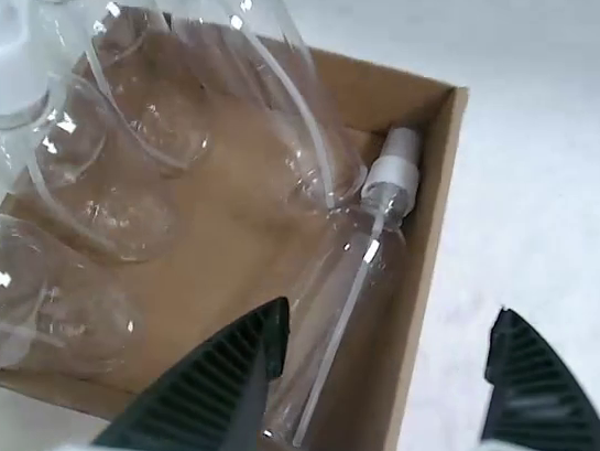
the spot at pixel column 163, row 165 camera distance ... 23 centimeters
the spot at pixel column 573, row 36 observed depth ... 25 centimeters
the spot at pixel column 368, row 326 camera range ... 21 centimeters
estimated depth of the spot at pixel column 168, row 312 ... 22 centimeters
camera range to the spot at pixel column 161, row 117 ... 24 centimeters
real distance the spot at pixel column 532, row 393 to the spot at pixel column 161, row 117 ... 20 centimeters
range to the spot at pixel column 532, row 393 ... 9 centimeters
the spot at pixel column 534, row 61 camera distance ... 25 centimeters
